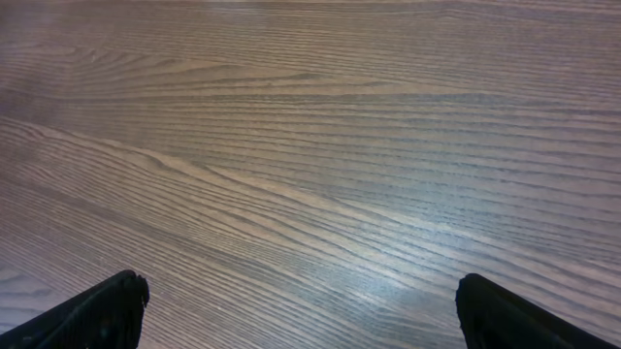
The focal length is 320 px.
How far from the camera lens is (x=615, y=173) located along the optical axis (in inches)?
8.78

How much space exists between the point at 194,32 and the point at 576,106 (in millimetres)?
403

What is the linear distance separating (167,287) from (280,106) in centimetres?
20.2

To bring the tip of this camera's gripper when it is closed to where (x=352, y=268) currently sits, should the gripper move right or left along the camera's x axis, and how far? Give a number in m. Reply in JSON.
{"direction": "right", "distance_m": 0.036}

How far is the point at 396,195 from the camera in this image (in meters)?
0.26

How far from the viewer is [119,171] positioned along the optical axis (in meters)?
0.34

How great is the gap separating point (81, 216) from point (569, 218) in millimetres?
445

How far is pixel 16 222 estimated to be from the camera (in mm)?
360

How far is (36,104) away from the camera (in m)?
0.43

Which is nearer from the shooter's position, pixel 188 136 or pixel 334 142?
pixel 334 142

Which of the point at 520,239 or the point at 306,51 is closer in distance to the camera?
the point at 520,239

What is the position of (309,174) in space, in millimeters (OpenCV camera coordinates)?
(1, 2, 285)

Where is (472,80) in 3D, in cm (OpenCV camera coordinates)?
(14.5, -8.1, 27.5)

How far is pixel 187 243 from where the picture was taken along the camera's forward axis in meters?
0.29

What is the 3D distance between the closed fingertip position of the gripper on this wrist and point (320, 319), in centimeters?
16.6

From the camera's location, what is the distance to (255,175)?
0.980ft

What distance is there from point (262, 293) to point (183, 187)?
134 millimetres

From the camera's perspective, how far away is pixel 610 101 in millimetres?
240

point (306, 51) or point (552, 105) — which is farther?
point (306, 51)

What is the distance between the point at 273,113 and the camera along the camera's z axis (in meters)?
0.32

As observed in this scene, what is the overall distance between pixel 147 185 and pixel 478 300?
32.6 cm

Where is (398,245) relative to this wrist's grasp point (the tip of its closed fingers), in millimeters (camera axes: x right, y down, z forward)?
(71, 22, 150)

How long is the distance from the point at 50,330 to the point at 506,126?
11.58 inches

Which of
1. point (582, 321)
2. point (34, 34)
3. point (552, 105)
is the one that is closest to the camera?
point (582, 321)

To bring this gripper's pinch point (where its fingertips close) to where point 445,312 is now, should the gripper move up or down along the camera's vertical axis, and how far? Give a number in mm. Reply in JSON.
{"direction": "down", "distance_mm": 64}

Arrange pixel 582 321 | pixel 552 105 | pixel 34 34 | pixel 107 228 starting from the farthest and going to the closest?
pixel 34 34, pixel 107 228, pixel 552 105, pixel 582 321

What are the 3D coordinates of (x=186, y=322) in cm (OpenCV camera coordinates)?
(-10.3, 12.8, 26.8)
